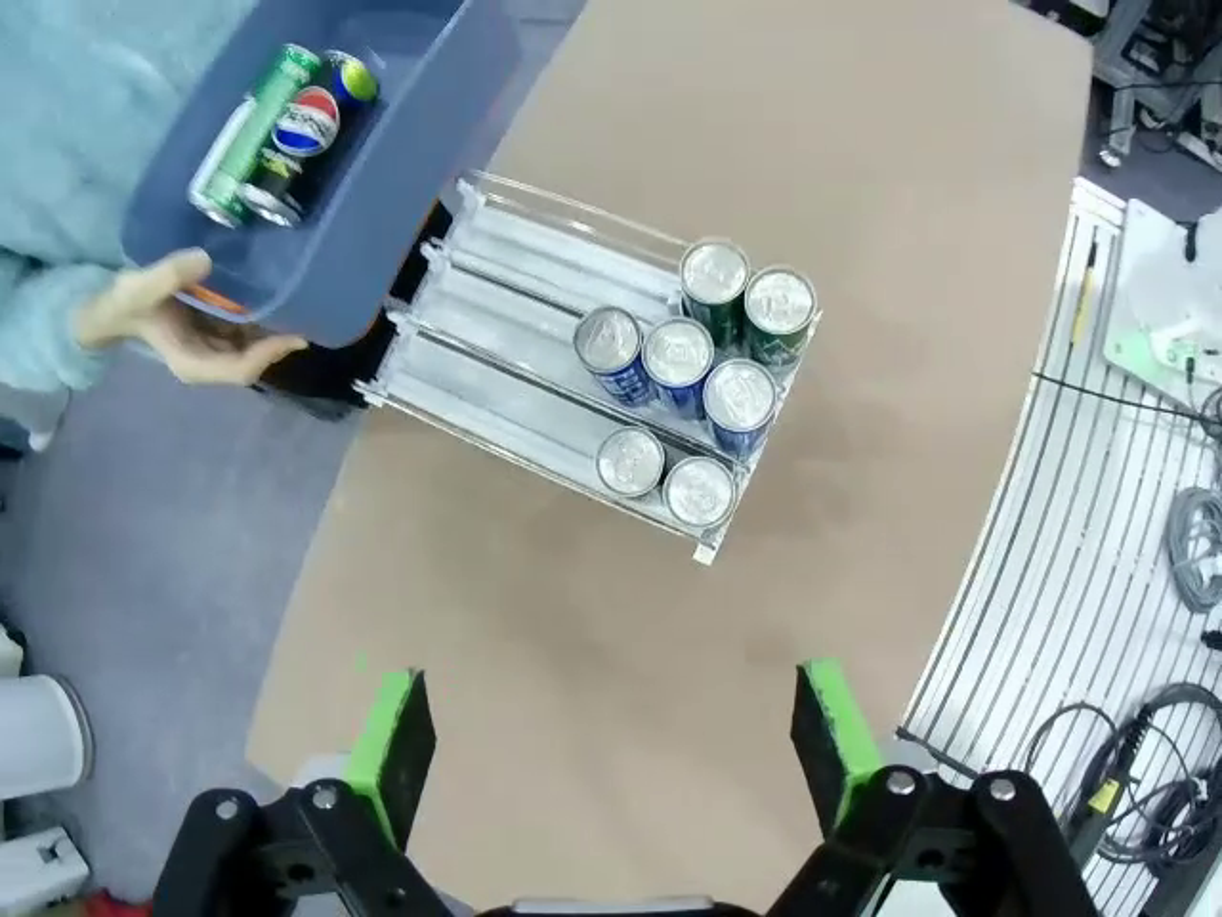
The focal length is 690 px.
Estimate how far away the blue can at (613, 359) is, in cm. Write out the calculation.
Real size: about 4.0 cm
Edges: (590, 371), (640, 347)
Size in the image = sqrt((640 - 590)^2 + (371 - 347)^2) = 55 px
Depth = focal length * real size / size in the image = 690 * 4.0 / 55 = 50.2 cm
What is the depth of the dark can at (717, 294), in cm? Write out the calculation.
Real size: about 4.3 cm
Edges: (684, 294), (743, 294)
Size in the image = 743 - 684 = 59 px
Depth = focal length * real size / size in the image = 690 * 4.3 / 59 = 50.3 cm
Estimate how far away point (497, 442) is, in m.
0.644
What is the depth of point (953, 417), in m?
0.582
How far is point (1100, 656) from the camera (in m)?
0.641
